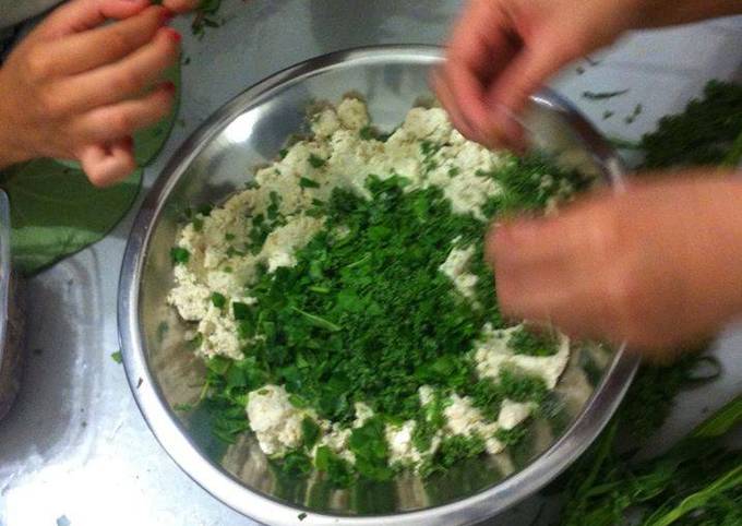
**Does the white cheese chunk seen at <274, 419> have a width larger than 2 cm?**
yes

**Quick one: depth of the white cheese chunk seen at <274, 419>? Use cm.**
73.1 cm

